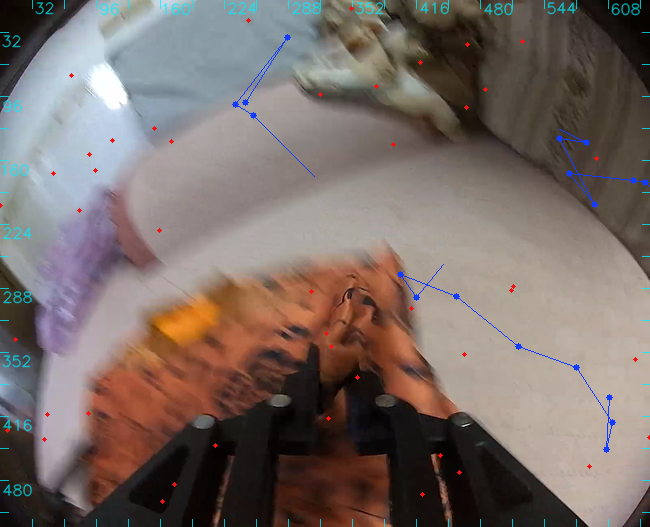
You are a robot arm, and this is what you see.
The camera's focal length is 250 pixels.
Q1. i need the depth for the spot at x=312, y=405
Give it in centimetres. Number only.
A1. 8.1

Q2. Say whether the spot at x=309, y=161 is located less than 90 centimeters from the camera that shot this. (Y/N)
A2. Y

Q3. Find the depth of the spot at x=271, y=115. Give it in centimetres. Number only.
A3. 34.8

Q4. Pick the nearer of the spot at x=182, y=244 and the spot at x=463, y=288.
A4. spot at x=463, y=288

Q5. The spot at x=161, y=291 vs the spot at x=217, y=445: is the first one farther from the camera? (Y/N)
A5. Y

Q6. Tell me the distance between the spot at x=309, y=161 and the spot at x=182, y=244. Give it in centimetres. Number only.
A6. 27.5

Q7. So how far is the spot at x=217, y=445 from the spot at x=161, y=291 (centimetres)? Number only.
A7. 41.3

